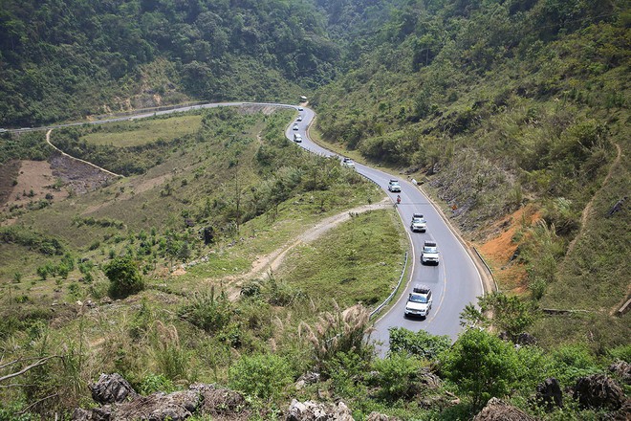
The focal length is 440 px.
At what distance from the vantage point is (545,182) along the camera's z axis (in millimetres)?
33938

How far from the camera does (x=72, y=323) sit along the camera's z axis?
18750 millimetres

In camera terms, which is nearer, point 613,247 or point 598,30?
point 613,247

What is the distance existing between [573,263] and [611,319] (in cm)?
752

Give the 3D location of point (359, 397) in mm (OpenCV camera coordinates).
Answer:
(1198, 5148, 12070)

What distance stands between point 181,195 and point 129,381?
195 ft

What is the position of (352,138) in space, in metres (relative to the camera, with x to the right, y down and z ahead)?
(6.19, -12.14, 73.69)

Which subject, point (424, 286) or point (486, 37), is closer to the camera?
point (424, 286)

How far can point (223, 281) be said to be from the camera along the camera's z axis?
30234 millimetres

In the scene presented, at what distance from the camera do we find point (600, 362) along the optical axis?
44.8ft

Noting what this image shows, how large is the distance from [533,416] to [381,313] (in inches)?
626

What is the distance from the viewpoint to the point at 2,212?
234 feet

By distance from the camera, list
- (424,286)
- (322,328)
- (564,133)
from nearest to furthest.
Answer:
(322,328) < (424,286) < (564,133)

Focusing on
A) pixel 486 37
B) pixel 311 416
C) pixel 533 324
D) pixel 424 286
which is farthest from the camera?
pixel 486 37

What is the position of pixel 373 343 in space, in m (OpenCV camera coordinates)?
(2.07, 4.73, 15.66)

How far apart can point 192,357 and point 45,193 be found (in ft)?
261

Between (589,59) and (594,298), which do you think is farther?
(589,59)

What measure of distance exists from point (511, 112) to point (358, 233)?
2725 centimetres

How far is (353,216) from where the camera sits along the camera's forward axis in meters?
42.7

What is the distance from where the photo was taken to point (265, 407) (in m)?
10.5

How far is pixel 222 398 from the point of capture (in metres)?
10.2

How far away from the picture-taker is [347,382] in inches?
495

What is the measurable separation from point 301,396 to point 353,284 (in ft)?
56.7
